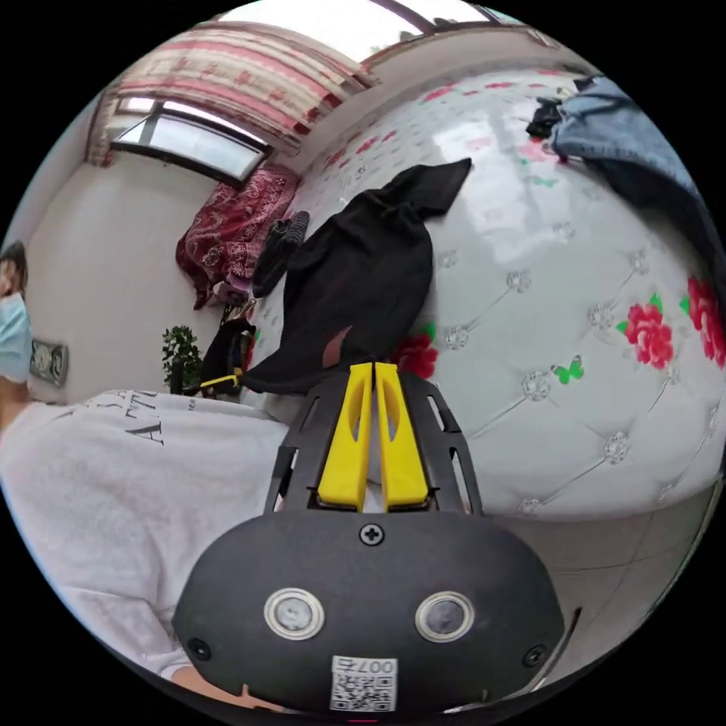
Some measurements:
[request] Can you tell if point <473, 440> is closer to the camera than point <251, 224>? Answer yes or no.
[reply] Yes
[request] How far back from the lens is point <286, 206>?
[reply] Approximately 1.343 metres
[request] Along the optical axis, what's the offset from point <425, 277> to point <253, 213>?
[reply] Approximately 0.926 metres
